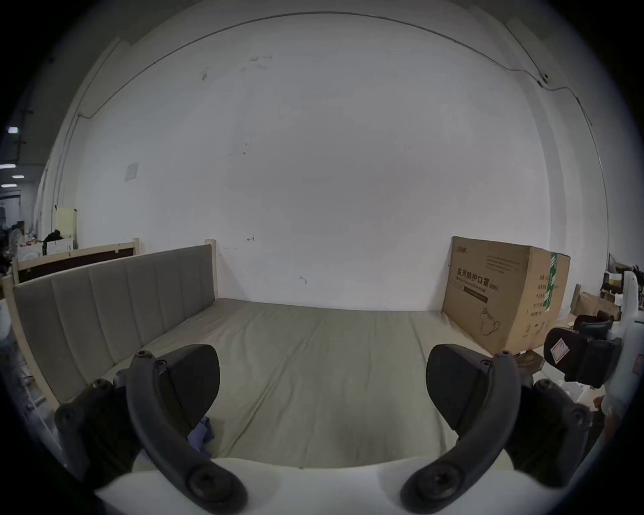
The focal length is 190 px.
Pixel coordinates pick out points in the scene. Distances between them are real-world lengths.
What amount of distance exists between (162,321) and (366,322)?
1.007 m

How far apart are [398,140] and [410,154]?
4.49 inches

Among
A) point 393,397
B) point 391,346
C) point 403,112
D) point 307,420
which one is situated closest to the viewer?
point 307,420

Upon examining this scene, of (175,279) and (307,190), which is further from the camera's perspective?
(307,190)

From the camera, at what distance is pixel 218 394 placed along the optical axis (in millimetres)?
400

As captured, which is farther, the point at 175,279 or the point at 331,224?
the point at 331,224

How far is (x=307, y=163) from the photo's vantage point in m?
1.026

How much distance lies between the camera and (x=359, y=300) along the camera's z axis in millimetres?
1133

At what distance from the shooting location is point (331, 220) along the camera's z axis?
1.072 metres

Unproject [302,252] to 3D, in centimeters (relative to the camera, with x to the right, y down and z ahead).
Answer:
(-11.5, -3.5, 110.9)

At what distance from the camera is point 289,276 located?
113.5 cm

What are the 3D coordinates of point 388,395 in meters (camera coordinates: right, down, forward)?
(0.197, 0.410, 0.450)

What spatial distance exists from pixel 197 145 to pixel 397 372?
1.747 meters

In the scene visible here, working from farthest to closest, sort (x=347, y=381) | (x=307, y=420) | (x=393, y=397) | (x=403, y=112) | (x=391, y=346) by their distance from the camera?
1. (x=403, y=112)
2. (x=391, y=346)
3. (x=347, y=381)
4. (x=393, y=397)
5. (x=307, y=420)

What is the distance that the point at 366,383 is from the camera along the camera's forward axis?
1.678ft

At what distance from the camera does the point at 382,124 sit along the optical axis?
3.135ft

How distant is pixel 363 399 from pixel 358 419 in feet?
0.261

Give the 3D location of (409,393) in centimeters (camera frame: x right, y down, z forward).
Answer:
(26.6, 41.4, 44.7)

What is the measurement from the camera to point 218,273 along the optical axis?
115.9 cm

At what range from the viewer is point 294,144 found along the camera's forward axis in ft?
3.310

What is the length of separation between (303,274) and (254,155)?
810 mm

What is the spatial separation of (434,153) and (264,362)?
143.8 centimetres

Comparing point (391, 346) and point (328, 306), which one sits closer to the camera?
point (391, 346)
